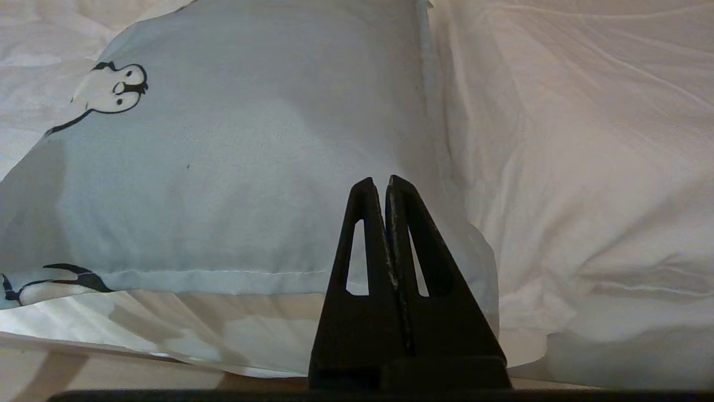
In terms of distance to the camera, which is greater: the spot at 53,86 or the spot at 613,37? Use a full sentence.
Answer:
Ranking the spot at 53,86 and the spot at 613,37 by depth, the farther comes out as the spot at 53,86.
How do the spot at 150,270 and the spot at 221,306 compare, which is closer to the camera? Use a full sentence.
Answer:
Of the two, the spot at 150,270 and the spot at 221,306, the one nearest the camera is the spot at 150,270.
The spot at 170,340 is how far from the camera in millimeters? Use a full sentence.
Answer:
The camera sees the spot at 170,340 at a depth of 391 mm.
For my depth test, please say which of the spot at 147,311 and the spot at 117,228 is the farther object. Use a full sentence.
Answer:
Ranking the spot at 147,311 and the spot at 117,228 by depth, the farther comes out as the spot at 147,311.
